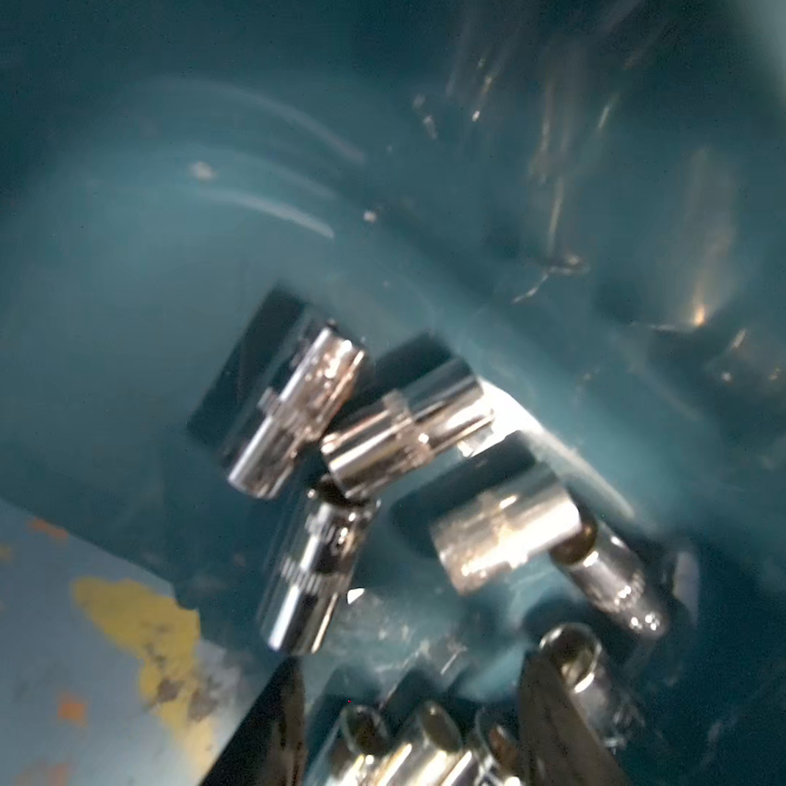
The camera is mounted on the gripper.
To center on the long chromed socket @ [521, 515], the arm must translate right.
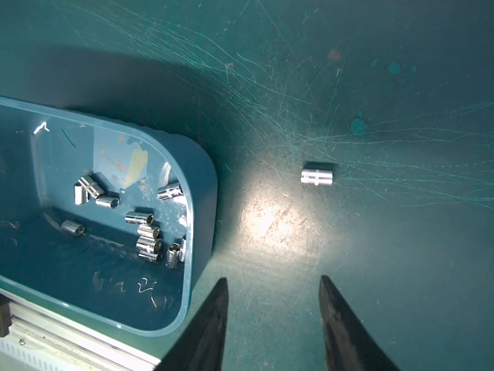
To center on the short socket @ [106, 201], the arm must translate left.
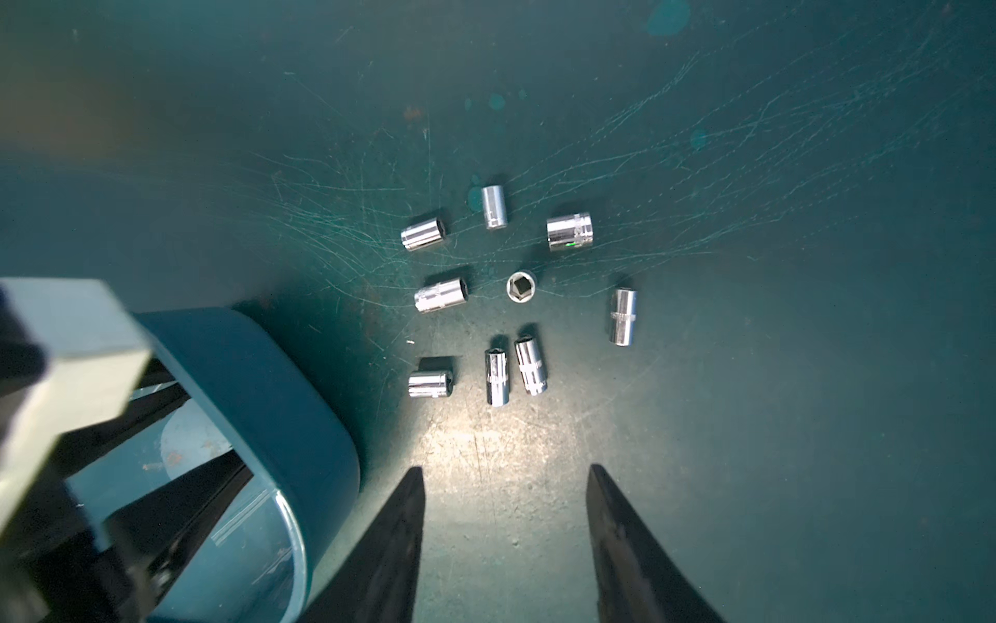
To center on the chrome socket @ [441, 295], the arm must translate left.
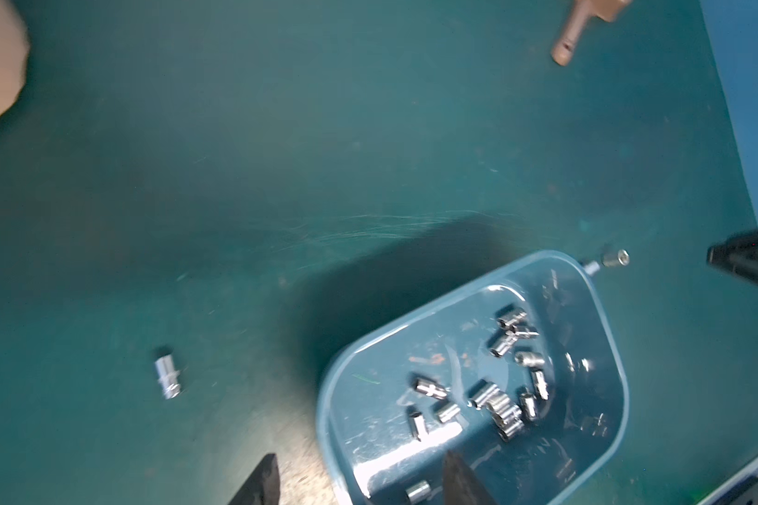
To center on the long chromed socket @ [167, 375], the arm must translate left.
